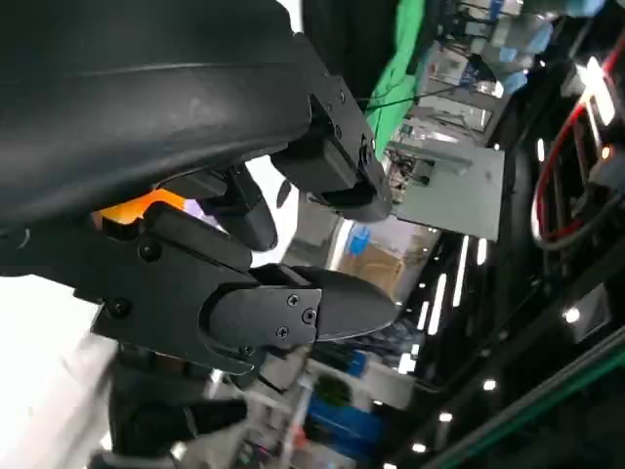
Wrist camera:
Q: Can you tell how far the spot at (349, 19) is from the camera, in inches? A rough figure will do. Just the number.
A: 28
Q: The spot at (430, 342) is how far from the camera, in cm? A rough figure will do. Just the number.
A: 458
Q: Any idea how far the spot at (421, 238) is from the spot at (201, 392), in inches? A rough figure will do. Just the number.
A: 187
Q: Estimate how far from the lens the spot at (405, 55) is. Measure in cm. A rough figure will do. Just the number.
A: 89
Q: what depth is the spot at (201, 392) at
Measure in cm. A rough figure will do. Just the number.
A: 35
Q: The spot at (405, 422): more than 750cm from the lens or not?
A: Nope
